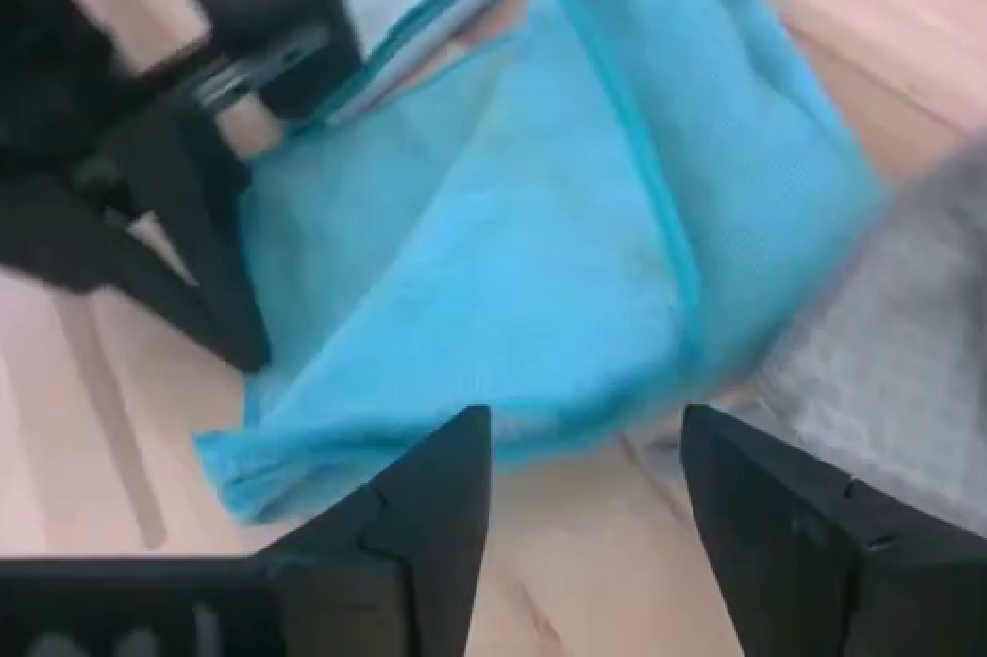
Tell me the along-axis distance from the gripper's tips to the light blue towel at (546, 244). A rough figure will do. 8 centimeters
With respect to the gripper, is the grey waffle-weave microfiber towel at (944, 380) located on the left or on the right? right
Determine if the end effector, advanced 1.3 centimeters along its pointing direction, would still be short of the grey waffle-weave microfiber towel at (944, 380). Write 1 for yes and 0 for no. 1
